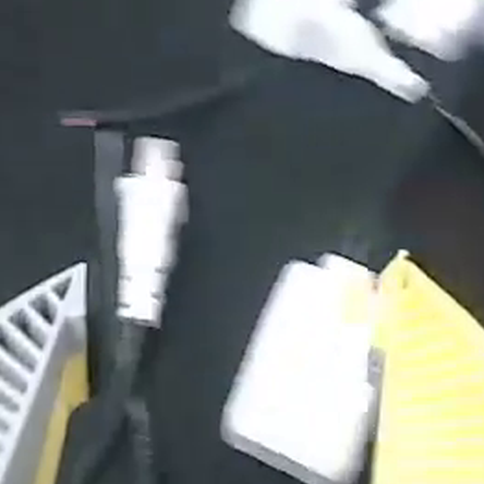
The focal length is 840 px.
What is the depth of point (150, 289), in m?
0.228
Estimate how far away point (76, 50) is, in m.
0.286
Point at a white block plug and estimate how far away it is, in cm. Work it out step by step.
Position in the image: (300, 385)
Edge pixels: (280, 471), (360, 264)
Size in pixels = sqrt((360 - 280)^2 + (471 - 264)^2) = 222 px
Actual size ≈ 5.9 cm
Distance = focal length * actual size / size in pixels = 840 * 5.9 / 222 = 22.3 cm
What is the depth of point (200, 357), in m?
0.226
